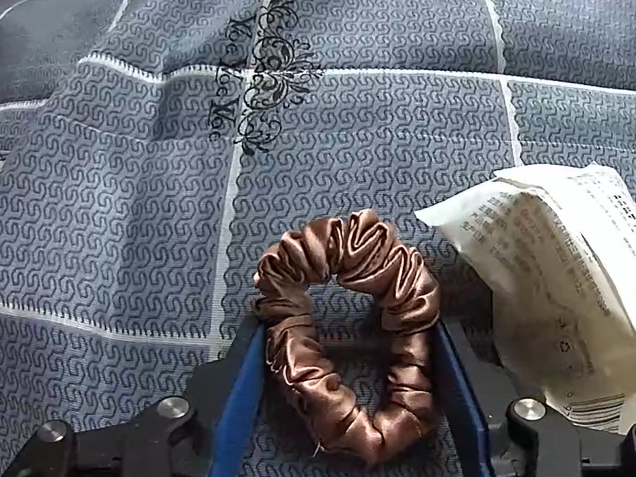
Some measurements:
Is the width of the scrunchie above 7cm?
(a) Yes
(b) No
b
In three-dimensional space, how far apart are the white printed packet near (x=506, y=224) and the scrunchie near (x=361, y=250)? A rough figure will do.
4cm
What is the depth value of the grey-blue quilt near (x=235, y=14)?
(a) 8cm
(b) 17cm
b
